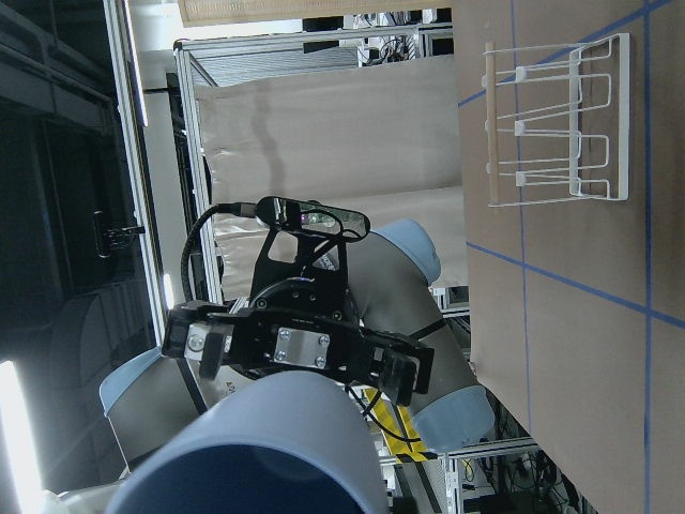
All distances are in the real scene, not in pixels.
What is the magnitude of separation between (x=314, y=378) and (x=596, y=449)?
858 mm

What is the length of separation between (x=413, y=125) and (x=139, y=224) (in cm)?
113.2

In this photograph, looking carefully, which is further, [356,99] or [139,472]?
[356,99]

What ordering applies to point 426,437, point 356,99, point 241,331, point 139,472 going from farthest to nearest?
1. point 356,99
2. point 426,437
3. point 241,331
4. point 139,472

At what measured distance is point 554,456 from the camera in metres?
1.031

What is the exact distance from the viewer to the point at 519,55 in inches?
39.23

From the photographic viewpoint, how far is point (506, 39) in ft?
3.442

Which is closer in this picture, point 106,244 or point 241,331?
point 241,331

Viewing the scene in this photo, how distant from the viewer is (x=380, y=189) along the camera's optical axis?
2.013 metres

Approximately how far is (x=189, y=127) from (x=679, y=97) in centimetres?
169.7

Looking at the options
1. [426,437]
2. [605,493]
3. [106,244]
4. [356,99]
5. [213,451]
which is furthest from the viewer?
[356,99]

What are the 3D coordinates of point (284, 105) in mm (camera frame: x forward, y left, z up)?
(1942, 231, 589)

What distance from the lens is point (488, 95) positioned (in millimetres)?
725

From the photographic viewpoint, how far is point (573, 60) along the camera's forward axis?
790 millimetres

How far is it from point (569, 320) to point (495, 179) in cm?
32.8

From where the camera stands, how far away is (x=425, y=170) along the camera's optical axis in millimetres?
2015

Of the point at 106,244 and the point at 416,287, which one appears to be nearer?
the point at 416,287

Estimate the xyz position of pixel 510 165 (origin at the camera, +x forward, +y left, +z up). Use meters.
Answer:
(1.103, -0.373, 0.201)

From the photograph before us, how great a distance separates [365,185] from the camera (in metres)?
2.009

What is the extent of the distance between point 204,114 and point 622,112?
159.5cm

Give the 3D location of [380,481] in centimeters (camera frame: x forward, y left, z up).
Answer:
(15.7, -1.2, -7.2)

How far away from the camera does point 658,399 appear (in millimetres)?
684

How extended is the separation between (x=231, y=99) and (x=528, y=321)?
141.1 cm
